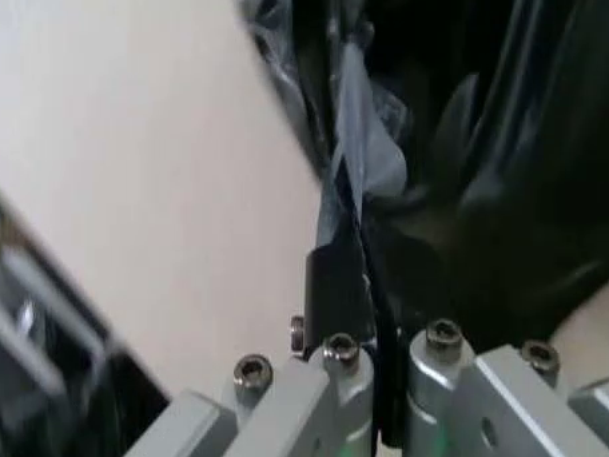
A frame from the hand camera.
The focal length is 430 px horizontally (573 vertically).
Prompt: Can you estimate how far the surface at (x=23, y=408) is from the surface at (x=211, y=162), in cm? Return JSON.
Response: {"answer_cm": 78.3}

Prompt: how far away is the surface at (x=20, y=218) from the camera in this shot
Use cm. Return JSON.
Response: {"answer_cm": 63.8}

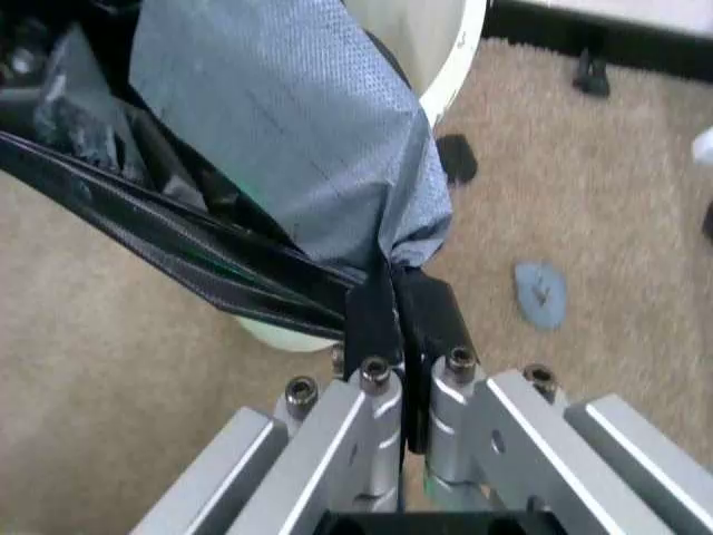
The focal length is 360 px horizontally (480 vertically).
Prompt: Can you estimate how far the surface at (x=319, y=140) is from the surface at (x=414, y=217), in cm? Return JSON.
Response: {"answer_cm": 3.6}

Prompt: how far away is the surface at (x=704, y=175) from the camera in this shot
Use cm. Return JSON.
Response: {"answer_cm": 47.3}

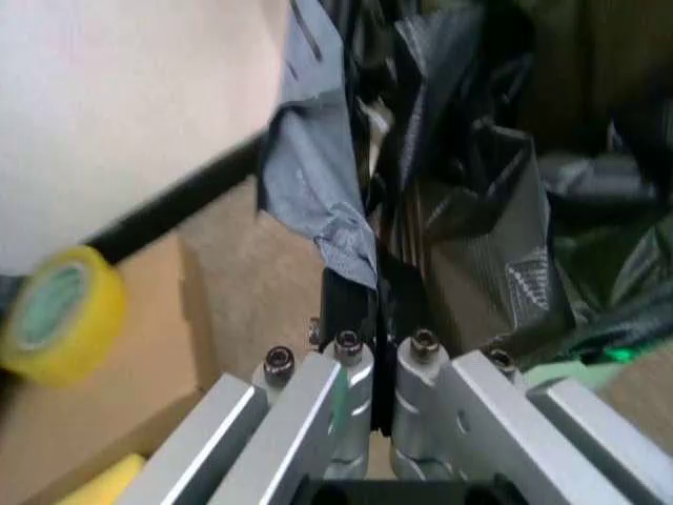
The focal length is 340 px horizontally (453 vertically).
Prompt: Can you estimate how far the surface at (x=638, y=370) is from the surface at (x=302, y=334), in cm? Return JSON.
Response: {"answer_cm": 33.9}

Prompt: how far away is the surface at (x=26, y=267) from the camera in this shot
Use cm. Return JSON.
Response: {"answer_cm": 48.8}

